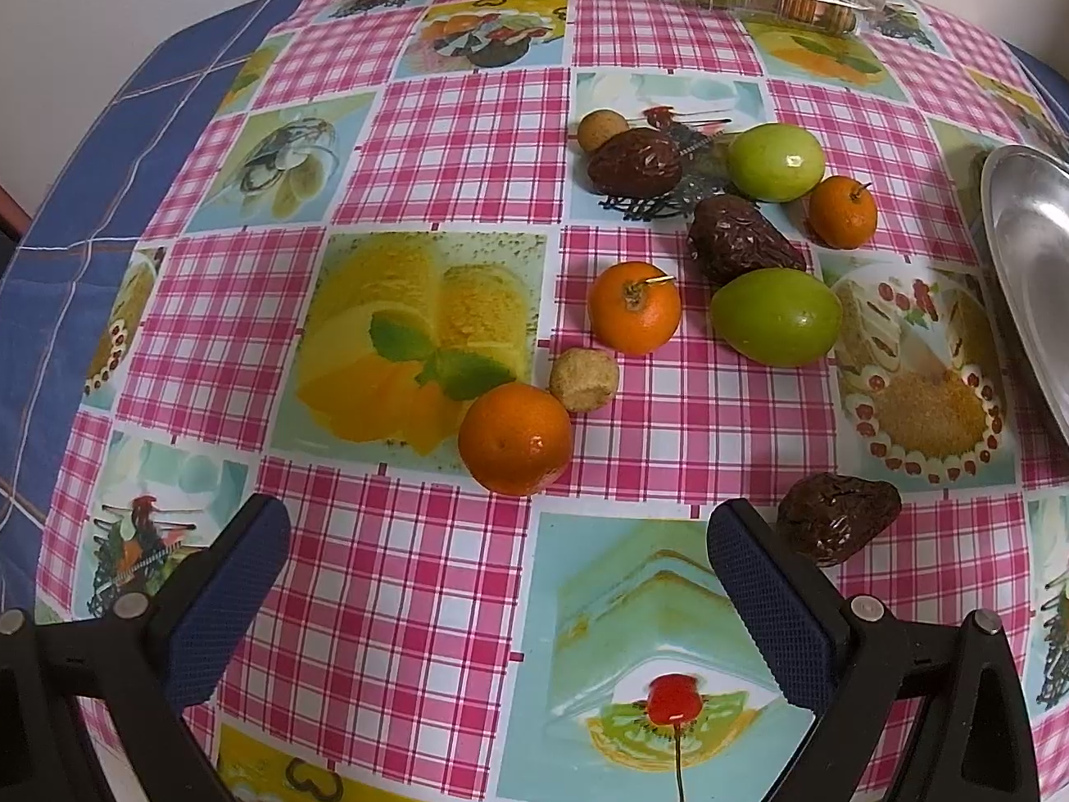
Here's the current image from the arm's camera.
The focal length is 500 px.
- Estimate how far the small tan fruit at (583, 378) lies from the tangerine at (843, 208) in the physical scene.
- ~147 mm
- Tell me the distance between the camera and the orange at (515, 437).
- ~163 mm
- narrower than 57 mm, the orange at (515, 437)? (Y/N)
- Y
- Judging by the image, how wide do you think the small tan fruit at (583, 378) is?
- ~25 mm
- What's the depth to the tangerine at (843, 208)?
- ~182 mm
